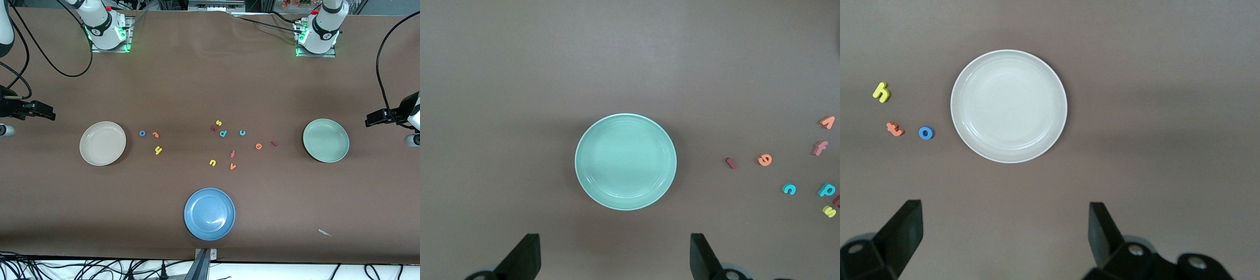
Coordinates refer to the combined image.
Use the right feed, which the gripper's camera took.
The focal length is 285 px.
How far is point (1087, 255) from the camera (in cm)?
57.2
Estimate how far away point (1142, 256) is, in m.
0.100
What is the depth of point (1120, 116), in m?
0.499
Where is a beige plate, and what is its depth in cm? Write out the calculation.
Position in the image: (1010, 106)
Edges: (950, 106), (1067, 106)
Apparent span = 1067 - 950 = 117 px
Real span ~ 19.9 cm
Depth = focal length * real span / apparent span = 285 * 19.9 / 117 = 48.5 cm
